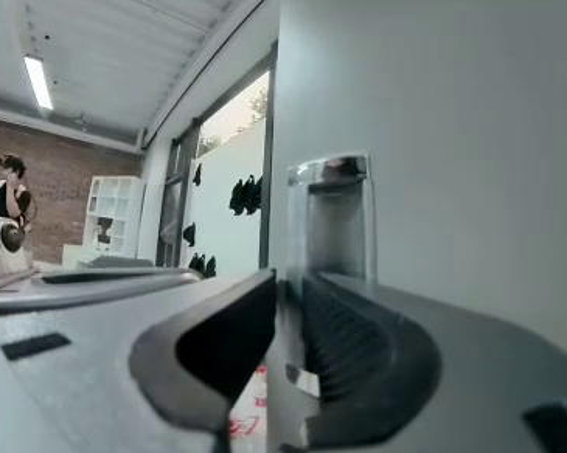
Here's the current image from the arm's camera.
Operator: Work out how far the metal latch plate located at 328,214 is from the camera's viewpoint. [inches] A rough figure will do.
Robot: 4 inches.
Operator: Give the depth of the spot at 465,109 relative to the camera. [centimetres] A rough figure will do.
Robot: 7 centimetres.
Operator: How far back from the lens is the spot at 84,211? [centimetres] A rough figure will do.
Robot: 324 centimetres.
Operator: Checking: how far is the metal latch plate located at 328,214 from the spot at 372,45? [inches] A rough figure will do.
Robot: 4 inches.
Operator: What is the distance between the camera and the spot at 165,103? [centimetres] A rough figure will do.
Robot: 260 centimetres.
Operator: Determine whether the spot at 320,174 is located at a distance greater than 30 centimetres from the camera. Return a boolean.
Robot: False
